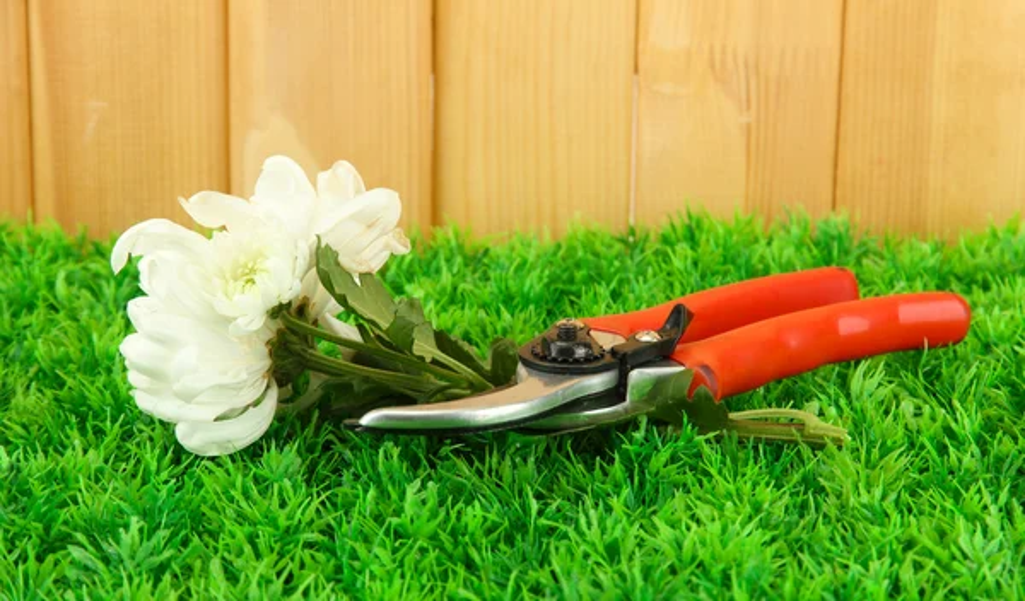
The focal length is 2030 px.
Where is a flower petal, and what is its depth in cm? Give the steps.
Pixel: (229, 429)
Endpoints: (183, 446), (275, 408)
Size in the image = √((275 − 183)² + (446 − 408)²) = 100 px
Physical size ≈ 3.2 cm
Depth = focal length × physical size / size in the image = 2030 × 3.2 / 100 = 65.0 cm
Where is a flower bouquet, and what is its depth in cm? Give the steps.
Pixel: (282, 313)
Endpoints: (128, 303), (515, 347)
Size in the image = √((515 − 128)² + (347 − 303)²) = 389 px
Physical size ≈ 12.7 cm
Depth = focal length × physical size / size in the image = 2030 × 12.7 / 389 = 66.3 cm
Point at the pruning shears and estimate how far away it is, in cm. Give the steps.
Pixel: (694, 359)
Endpoints: (356, 425), (966, 308)
Size in the image = √((966 − 356)² + (425 − 308)²) = 621 px
Physical size ≈ 20.8 cm
Depth = focal length × physical size / size in the image = 2030 × 20.8 / 621 = 68.0 cm
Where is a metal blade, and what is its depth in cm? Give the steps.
Pixel: (492, 403)
Endpoints: (363, 427), (615, 379)
Size in the image = √((615 − 363)² + (427 − 379)²) = 257 px
Physical size ≈ 8.0 cm
Depth = focal length × physical size / size in the image = 2030 × 8.0 / 257 = 63.2 cm
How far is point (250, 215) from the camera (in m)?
0.662
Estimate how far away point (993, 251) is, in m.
0.914
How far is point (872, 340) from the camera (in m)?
0.720
